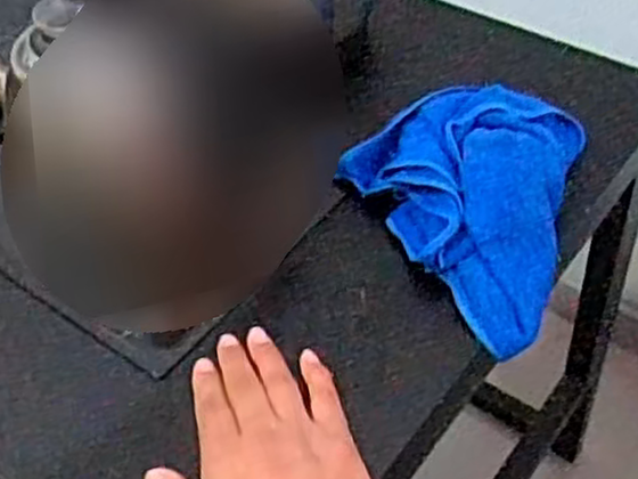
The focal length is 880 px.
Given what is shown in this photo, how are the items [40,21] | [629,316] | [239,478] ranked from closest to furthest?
1. [239,478]
2. [40,21]
3. [629,316]

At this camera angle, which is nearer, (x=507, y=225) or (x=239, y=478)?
(x=239, y=478)

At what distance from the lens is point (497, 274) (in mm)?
536

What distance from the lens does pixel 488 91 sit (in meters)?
0.621

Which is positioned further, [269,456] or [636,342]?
[636,342]

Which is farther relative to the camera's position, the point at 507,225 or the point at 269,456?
the point at 507,225

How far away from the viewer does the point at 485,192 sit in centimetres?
55.4

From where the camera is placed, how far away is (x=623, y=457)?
1175 millimetres

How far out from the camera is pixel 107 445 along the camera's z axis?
50.1cm

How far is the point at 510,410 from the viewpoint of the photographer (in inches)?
40.08

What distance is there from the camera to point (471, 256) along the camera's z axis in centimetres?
54.5

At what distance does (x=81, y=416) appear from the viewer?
1.696ft

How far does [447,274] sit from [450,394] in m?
0.073

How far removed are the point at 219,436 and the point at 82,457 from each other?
0.283 ft

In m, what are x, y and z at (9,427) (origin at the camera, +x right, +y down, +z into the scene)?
(-0.178, 0.108, 0.516)

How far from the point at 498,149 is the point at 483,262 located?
0.085 meters

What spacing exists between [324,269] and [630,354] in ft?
2.166

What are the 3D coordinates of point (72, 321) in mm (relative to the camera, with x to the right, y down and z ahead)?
(-158, 52, 570)

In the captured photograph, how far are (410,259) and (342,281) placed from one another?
4.9cm

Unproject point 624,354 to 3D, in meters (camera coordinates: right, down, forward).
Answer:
(0.391, 0.146, 1.108)

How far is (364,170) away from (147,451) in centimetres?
23.8

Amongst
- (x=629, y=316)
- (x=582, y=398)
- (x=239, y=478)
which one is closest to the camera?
(x=239, y=478)

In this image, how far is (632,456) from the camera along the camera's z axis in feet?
3.817
